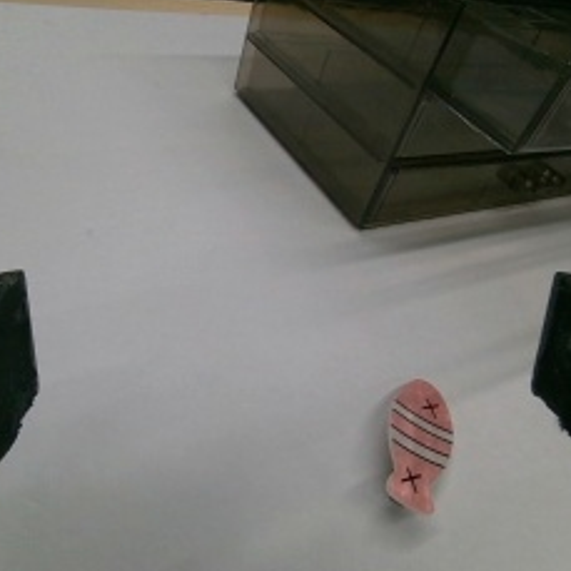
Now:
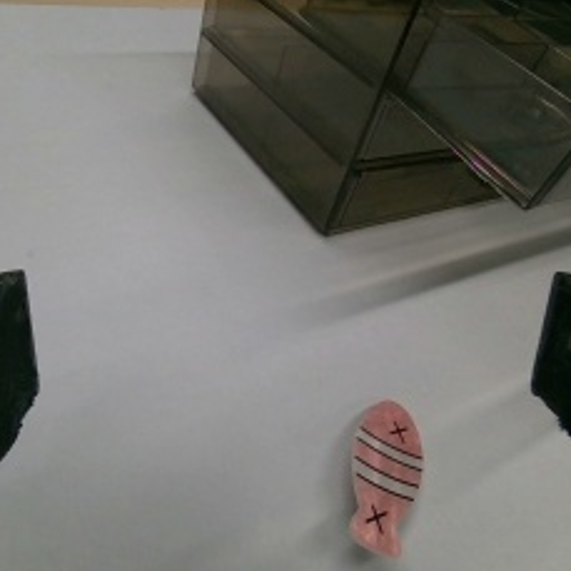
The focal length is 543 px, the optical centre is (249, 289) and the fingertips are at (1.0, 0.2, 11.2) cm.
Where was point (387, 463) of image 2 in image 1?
[421, 433]
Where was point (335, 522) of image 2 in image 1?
[371, 483]
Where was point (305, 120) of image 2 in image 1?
[346, 121]
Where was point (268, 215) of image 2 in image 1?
[305, 211]
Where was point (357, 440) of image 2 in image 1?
[393, 411]
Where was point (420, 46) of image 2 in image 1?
[459, 52]
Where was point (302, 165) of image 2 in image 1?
[342, 164]
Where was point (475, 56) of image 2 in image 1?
[512, 61]
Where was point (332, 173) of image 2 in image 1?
[371, 170]
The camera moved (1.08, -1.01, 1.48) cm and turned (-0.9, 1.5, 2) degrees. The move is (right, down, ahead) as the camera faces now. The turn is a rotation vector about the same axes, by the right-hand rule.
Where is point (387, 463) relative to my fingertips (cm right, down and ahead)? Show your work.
Same point in image 1: (421, 433)
Lens distortion: small
With the camera's turn undone = (421, 433) rotated by (0.9, -1.5, -2) degrees = (410, 417)
Disparity in y = 417 − 463 = -46 px
Pixels from centre = 417 − 289 = 128 px
Depth = (focal length × move down − pixels from centre × move ahead) / disparity = (543 × (-1.01) − 128 × 1.48) / (-46) = (-548.43 − 189.44) / (-46) = -737.87 / (-46) = 16.0 cm
Right of the camera = (x − centre x) × depth / focal length = (387 − 249) × 16.0 / 543 = 4.1 cm
Down from the camera = (y − centre y) × depth / focal length = (463 − 289) × 16.0 / 543 = 5.1 cm
Offset = (right, down, depth) − fingertips = (4.1, 5.1, 16.0) − (1.0, 0.2, 11.2) = (3.1, 4.9, 4.8) cm
Between the fingers? no
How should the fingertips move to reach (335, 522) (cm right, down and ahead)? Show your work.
Same point in image 1: (371, 483)
Lens distortion: small
With the camera's turn undone = (371, 483) rotated by (0.9, -1.5, -2) degrees = (362, 468)
Disparity in y = 468 − 522 = -54 px
Pixels from centre = 468 − 289 = 179 px
Depth = (focal length × move down − pixels from centre × move ahead) / disparity = (543 × (-1.01) − 179 × 1.48) / (-54) = (-548.43 − 264.92) / (-54) = -813.35 / (-54) = 15.1 cm
Right of the camera = (x − centre x) × depth / focal length = (335 − 249) × 15.1 / 543 = 2.4 cm
Down from the camera = (y − centre y) × depth / focal length = (522 − 289) × 15.1 / 543 = 6.5 cm
Offset = (right, down, depth) − fingertips = (2.4, 6.5, 15.1) − (1.0, 0.2, 11.2) = (1.4, 6.3, 3.9) cm
Between the fingers? no
